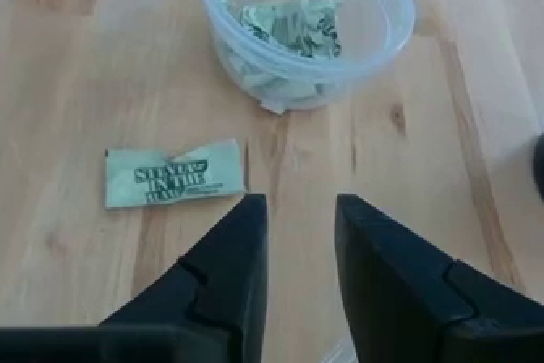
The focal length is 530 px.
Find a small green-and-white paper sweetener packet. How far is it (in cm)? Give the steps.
Location: (153, 179)
Edges: (105, 179), (242, 168)
Span in the image = √((242 - 105)² + (179 - 168)²) = 137 px
Actual span ≈ 6.1 cm
Depth = focal length × actual span / span in the image = 530 × 6.1 / 137 = 23.6 cm
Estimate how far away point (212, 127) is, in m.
0.260
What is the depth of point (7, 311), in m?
0.195
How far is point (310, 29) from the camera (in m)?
0.262
